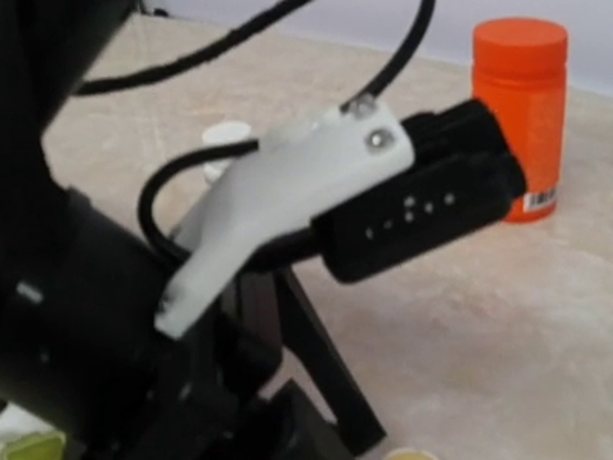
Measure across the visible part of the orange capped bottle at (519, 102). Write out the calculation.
Actual size ≈ 11.4 cm
Opposite edges: (519, 19), (519, 223)
Apparent size = 223 - 19 = 204 px
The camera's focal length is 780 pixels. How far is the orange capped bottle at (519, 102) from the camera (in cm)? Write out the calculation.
Depth = focal length * actual size / apparent size = 780 * 11.4 / 204 = 43.6 cm
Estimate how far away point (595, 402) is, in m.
0.322
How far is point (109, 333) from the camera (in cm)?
18.6
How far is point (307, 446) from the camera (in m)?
0.180
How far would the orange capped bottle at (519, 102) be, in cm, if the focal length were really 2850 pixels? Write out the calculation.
Depth = focal length * actual size / apparent size = 2850 * 11.4 / 204 = 159.3 cm
